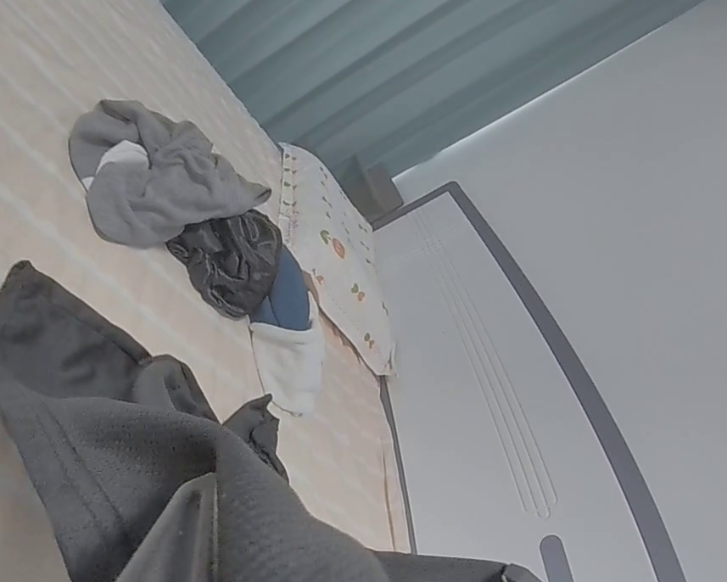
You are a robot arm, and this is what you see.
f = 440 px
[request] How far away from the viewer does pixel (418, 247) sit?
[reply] 1.43 metres
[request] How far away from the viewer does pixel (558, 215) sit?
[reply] 1.27 metres
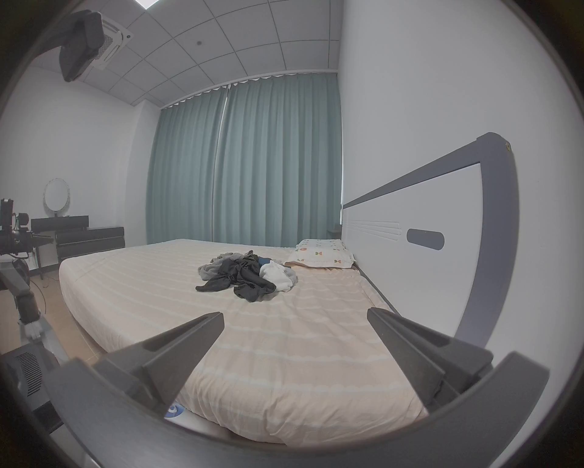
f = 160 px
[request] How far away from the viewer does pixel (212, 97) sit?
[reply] 1.91 metres
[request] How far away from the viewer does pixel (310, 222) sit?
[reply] 1.95 metres
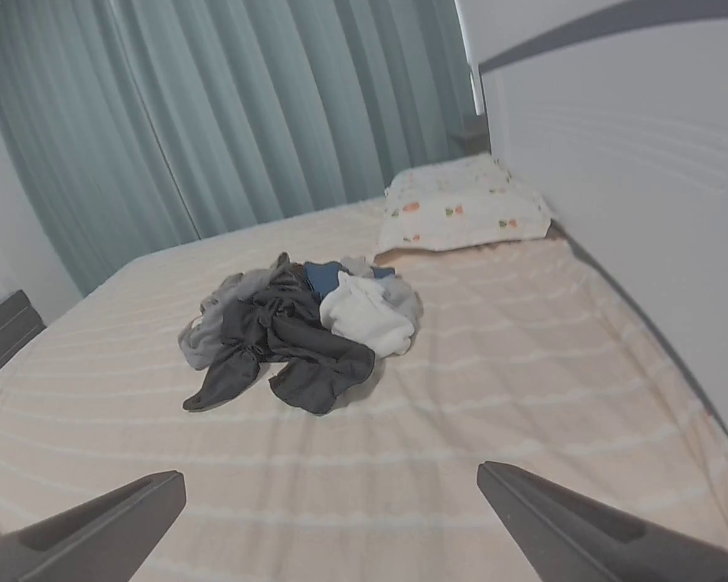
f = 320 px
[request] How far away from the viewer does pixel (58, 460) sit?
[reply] 0.39 metres
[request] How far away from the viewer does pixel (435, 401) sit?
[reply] 0.40 metres
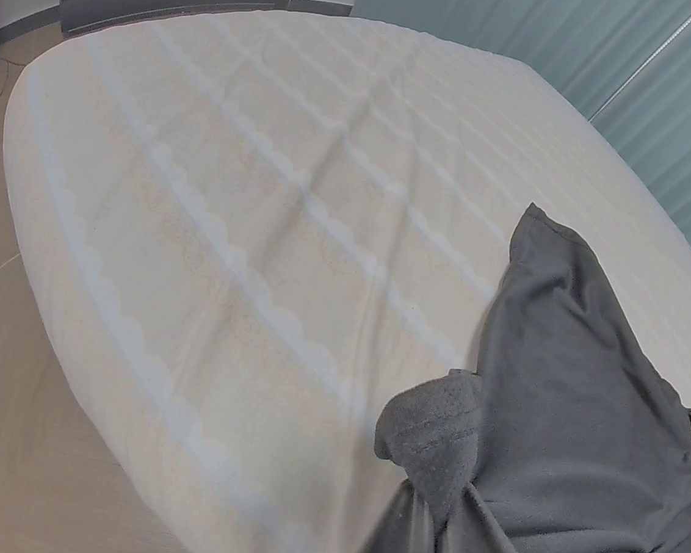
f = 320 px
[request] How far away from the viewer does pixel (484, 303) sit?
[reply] 0.24 metres
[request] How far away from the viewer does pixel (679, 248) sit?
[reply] 0.63 metres
